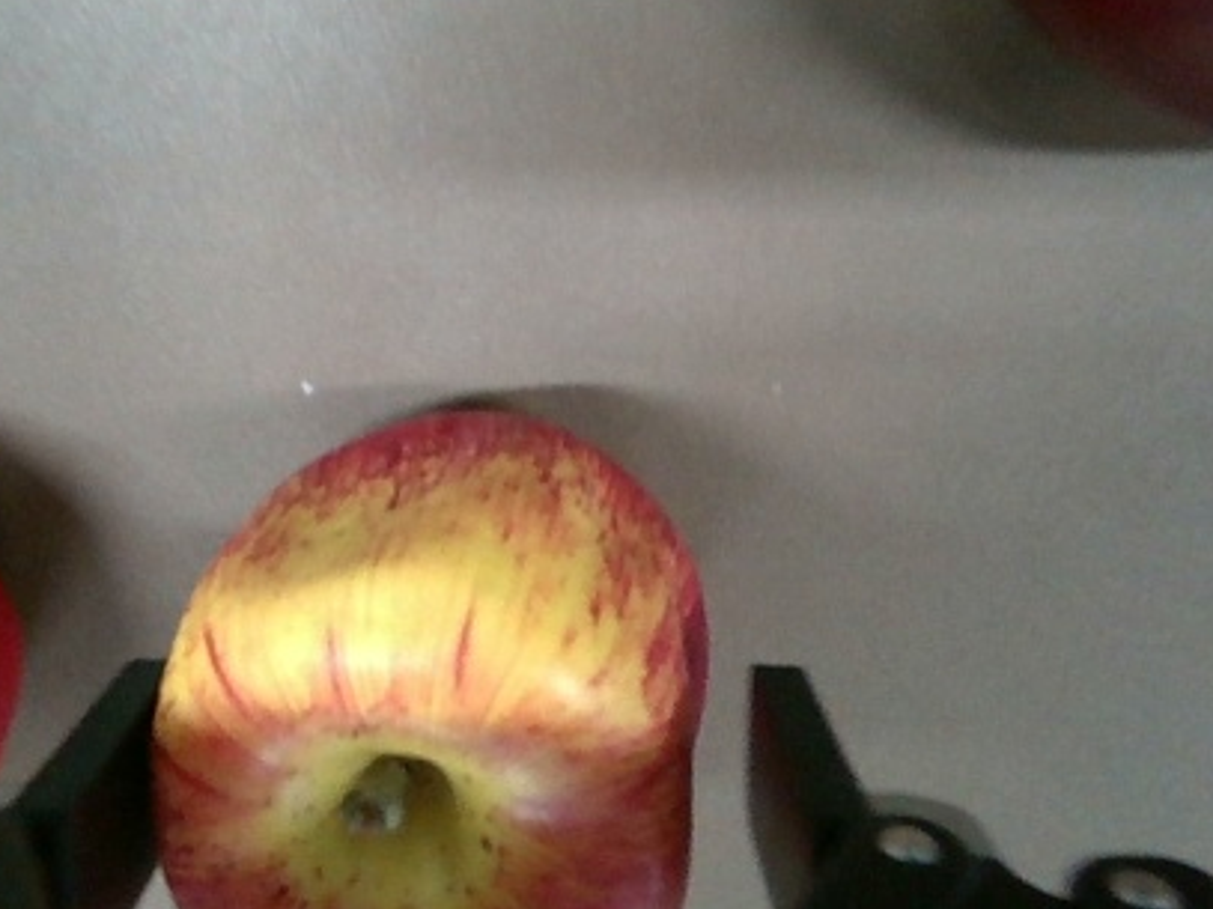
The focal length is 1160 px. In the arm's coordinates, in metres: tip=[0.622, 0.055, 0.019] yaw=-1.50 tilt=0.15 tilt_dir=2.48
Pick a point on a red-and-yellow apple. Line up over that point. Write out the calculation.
Red-and-yellow apple: pixel (433, 752)
Where the gripper would land: (464, 744)
Gap right in the picture ≈ 0.003 m
Gap up in the picture ≈ 0.022 m
Picture right, in the arm's axes = (cos(yaw), sin(yaw)) = (cos(-1.50), sin(-1.50)) = (0.071, -0.997)
Picture up, in the arm's axes = (-sin(yaw), cos(yaw)) = (0.997, 0.071)
Move = gap right × picture right + gap up × picture up = 0.003 × (0.071, -0.997) + 0.022 × (0.997, 0.071) = (0.022, -0.001) m
Goal = tip + move = (0.622, 0.055) + (0.022, -0.001) = (0.644, 0.054) m
Length of the move = √(0.022² + (-0.001)²) = 0.022 m
Lined up to begin with (within 0.02 m)? 0.022 ≥ 0.02, so no
